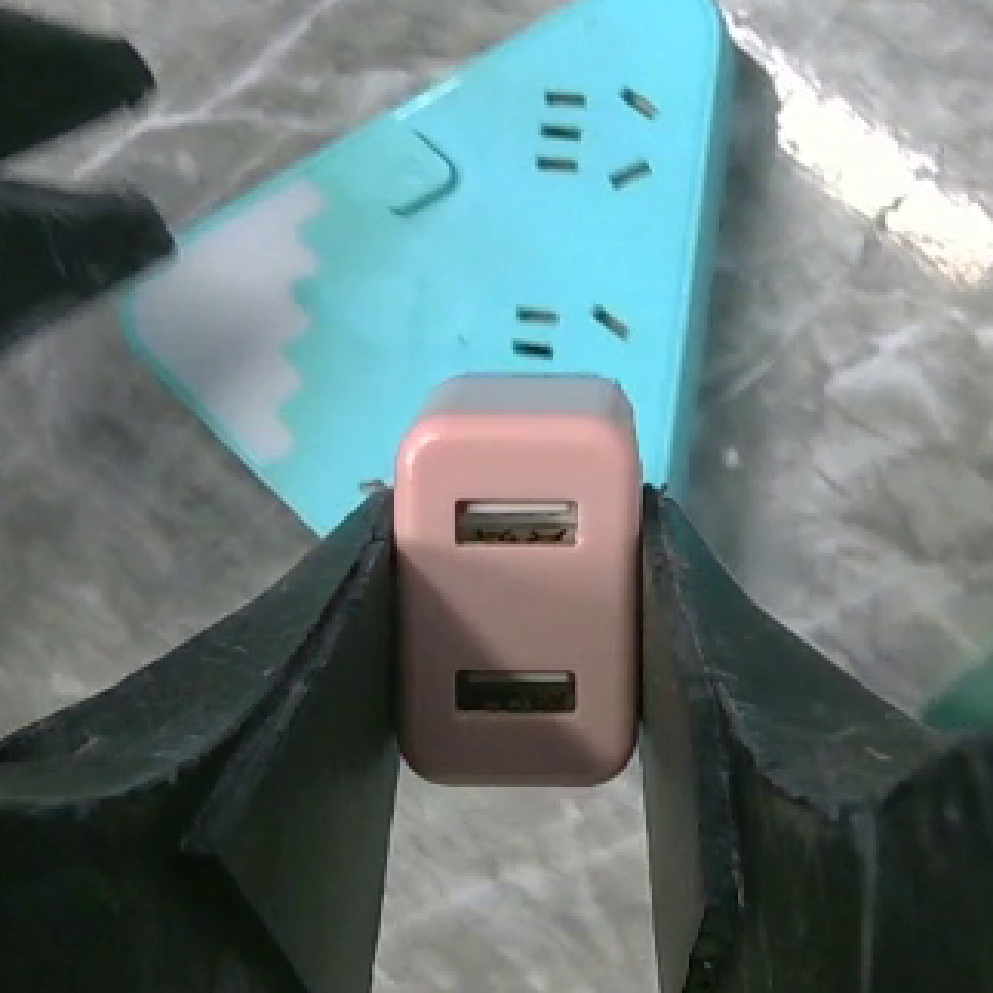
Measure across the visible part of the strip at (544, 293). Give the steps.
Real size: about 10.6 cm
Edges: (249, 467), (716, 193)
Size in pixels = sqrt((716 - 249)^2 + (467 - 193)^2) = 541 px
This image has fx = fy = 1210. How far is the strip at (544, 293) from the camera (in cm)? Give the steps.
Distance from the camera = focal length * real size / size in pixels = 1210 * 10.6 / 541 = 23.7 cm
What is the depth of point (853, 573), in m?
0.240
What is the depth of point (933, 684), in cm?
23.4
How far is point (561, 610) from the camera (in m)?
0.105
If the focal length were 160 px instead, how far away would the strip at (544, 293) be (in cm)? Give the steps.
Distance from the camera = focal length * real size / size in pixels = 160 * 10.6 / 541 = 3.1 cm
